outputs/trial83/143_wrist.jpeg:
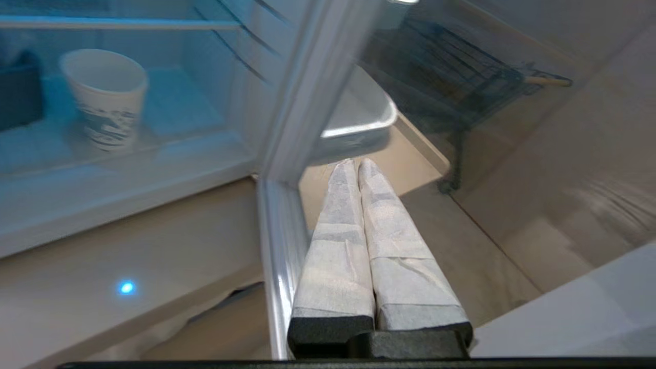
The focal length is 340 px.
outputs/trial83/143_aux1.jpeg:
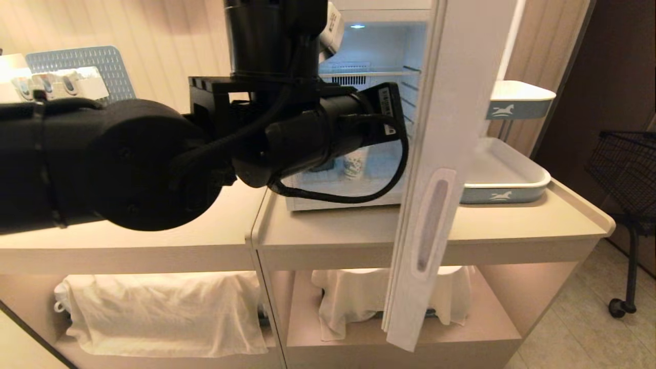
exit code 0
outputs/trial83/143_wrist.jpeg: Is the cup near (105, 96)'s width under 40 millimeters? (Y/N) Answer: N
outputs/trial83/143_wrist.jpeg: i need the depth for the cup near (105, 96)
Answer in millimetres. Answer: 363 millimeters
